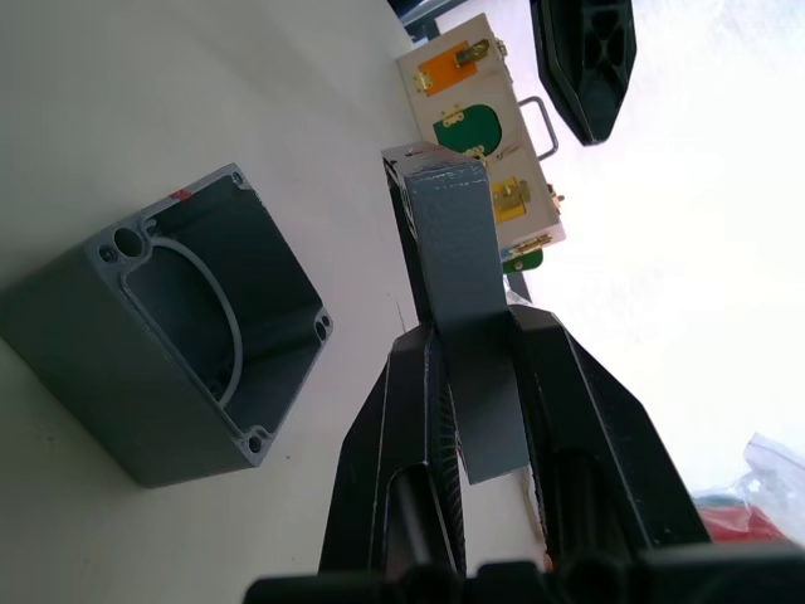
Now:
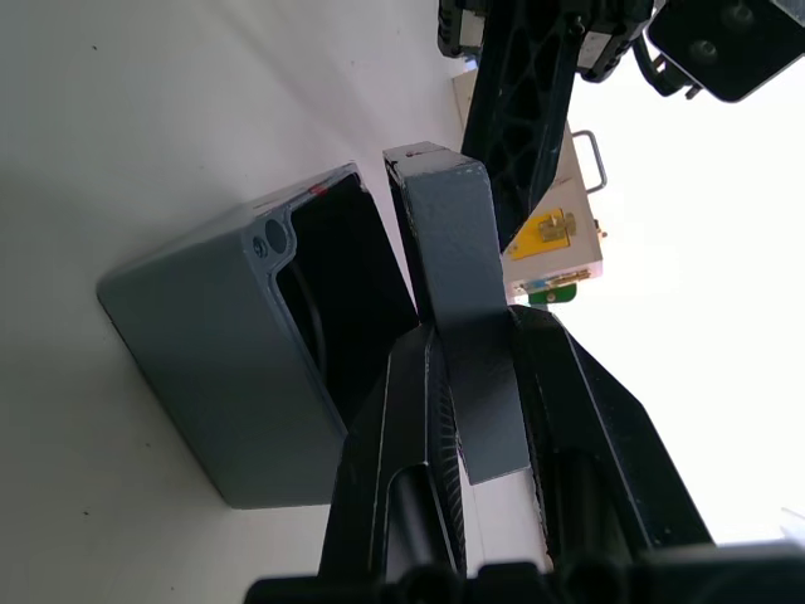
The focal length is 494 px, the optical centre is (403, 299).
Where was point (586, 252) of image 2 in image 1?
[544, 217]
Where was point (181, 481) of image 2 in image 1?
[89, 469]
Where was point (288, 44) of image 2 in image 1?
[184, 59]
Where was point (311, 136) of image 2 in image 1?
[218, 143]
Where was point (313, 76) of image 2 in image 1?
[217, 84]
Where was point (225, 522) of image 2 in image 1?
[141, 502]
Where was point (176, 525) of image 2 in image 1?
[87, 507]
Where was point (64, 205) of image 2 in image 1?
out of view
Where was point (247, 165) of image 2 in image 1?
[141, 181]
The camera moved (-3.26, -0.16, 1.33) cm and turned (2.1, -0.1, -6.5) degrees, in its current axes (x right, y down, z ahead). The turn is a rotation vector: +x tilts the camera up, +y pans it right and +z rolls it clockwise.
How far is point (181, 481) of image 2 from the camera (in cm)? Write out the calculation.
In image 1: (89, 469)
Lens distortion: small
Corrected for the turn = (89, 469) rotated by (-2.1, 0.1, 6.5) degrees = (68, 452)
Disparity in x = 68 − 181 = -113 px
Pixels from centre = 68 − 403 = -335 px
Depth = (focal length × move right − pixels from centre × move ahead) / disparity = (494 × (-3.26) − (-335) × 1.33) / (-113) = (-1610.44 − (-445.55)) / (-113) = -1164.89 / (-113) = 10.3 cm
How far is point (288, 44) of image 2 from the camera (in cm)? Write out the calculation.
In image 1: (184, 59)
Lens distortion: small
Corrected for the turn = (184, 59) rotated by (-2.1, 0.1, 6.5) degrees = (216, 59)
Disparity in x = 216 − 288 = -72 px
Pixels from centre = 216 − 403 = -187 px
Depth = (focal length × move right − pixels from centre × move ahead) / disparity = (494 × (-3.26) − (-187) × 1.33) / (-72) = (-1610.44 − (-248.71)) / (-72) = -1361.73 / (-72) = 18.9 cm
